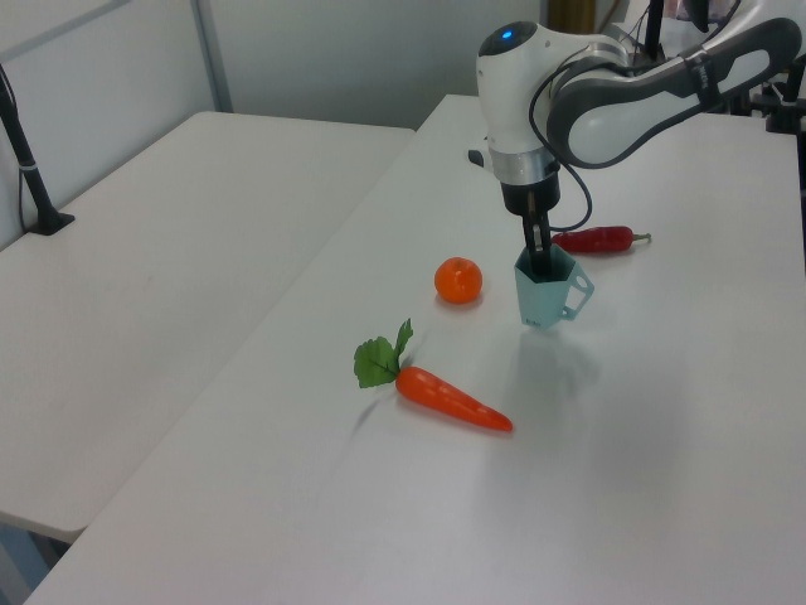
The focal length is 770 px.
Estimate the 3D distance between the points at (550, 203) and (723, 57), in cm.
28.3
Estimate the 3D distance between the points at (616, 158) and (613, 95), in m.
0.071
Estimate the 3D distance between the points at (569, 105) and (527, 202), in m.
0.192
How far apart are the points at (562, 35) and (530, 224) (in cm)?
24.0
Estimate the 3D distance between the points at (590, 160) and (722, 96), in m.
0.145
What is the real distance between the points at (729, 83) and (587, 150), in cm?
15.3
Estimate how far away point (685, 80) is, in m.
0.777
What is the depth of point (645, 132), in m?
0.811
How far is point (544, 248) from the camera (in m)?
0.998
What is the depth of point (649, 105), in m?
0.791
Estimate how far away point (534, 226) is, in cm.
100.5
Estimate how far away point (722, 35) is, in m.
0.772
